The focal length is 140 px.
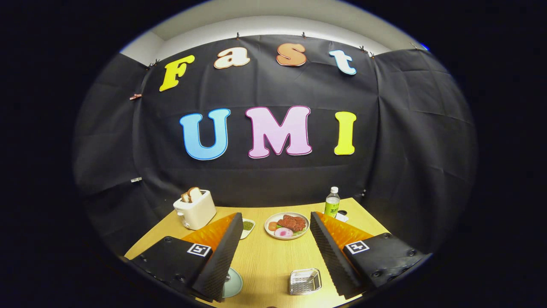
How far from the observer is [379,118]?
0.750m

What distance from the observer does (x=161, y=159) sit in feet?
2.302

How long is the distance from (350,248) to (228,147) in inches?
28.80

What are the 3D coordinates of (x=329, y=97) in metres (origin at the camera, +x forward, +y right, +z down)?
(0.693, 0.301, -0.408)

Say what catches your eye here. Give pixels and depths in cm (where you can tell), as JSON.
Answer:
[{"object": "pale teal plate", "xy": [233, 283]}, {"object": "small white saucer", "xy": [248, 226], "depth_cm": 55.8}, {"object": "light wood-grain table", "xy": [269, 261], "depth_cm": 35.4}, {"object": "clear bottle", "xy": [332, 202]}, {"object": "cream toaster", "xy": [195, 208], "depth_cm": 50.4}, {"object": "wire cutlery holder", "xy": [304, 282]}]

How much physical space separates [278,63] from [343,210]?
3.279 feet

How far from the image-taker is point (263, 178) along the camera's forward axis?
75.9 centimetres

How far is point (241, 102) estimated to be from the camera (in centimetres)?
66.5

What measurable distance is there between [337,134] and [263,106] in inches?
17.64

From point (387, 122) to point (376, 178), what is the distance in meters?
0.452

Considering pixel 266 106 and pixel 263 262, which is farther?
pixel 266 106

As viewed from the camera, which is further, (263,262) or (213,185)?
(213,185)

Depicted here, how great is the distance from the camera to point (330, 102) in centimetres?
69.9

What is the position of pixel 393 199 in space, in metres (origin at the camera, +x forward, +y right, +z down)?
(0.662, 0.787, 0.312)

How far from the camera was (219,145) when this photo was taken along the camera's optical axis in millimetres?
705

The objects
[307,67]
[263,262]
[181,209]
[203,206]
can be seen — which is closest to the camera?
[263,262]

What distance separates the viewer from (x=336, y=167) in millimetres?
780

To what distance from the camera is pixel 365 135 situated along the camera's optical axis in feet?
2.495
